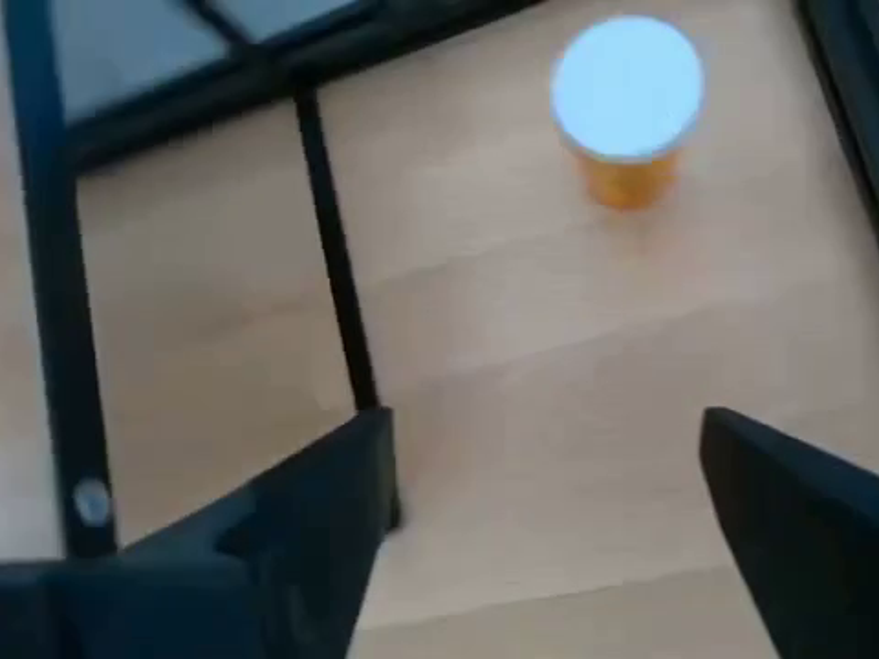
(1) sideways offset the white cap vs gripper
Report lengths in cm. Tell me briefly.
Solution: For the white cap: 2.8cm to the right.
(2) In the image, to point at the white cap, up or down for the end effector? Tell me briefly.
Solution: Up from the camera's view.
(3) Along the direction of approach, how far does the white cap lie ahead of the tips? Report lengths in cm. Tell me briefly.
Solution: About 10.0cm.
